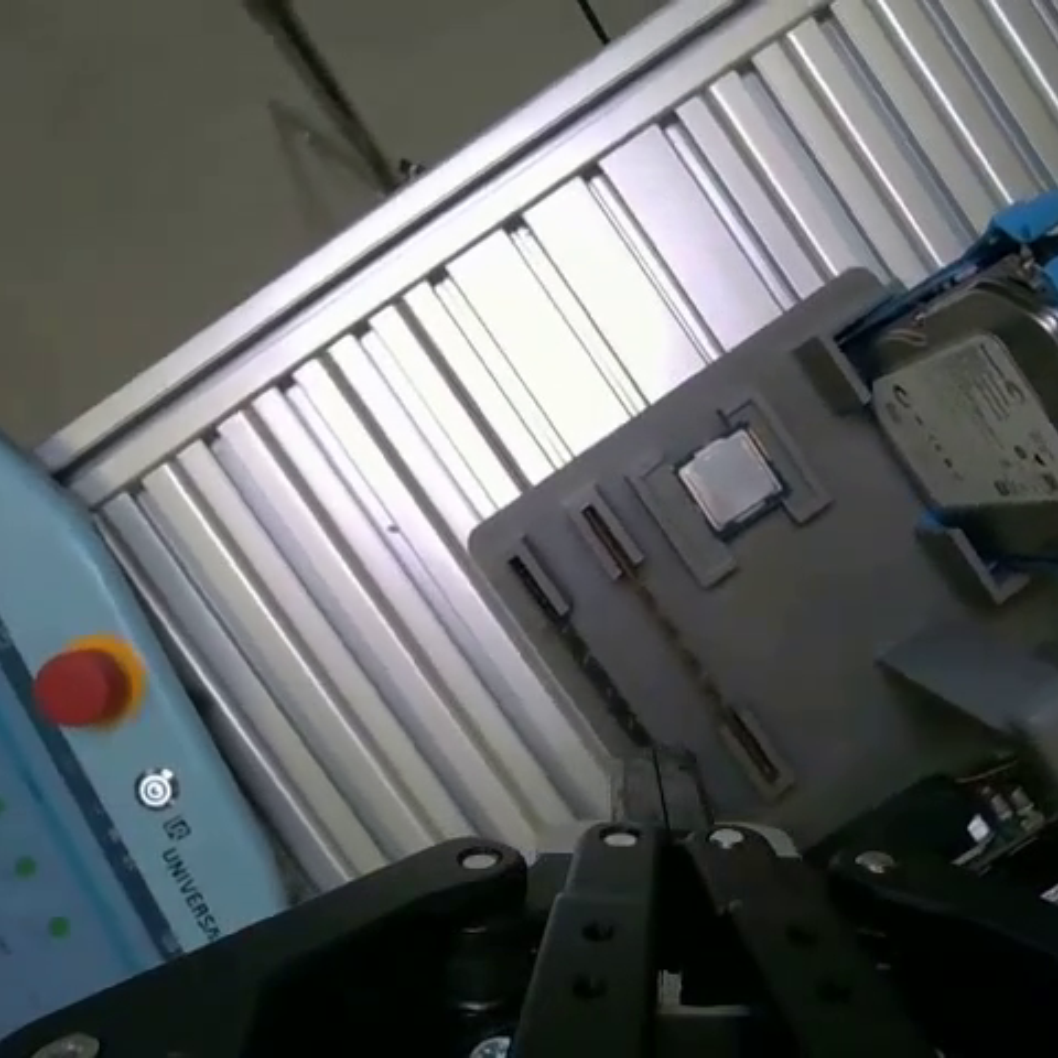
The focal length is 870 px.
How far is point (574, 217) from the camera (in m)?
0.368
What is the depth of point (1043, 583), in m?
0.372
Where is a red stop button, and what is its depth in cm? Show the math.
Pixel: (84, 688)
Opposite edges: (83, 649), (83, 726)
Span in the image = 726 - 649 = 77 px
Physical span ≈ 2.9 cm
Distance from the camera = focal length * physical span / span in the image = 870 * 2.9 / 77 = 32.8 cm
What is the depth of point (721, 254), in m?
0.369
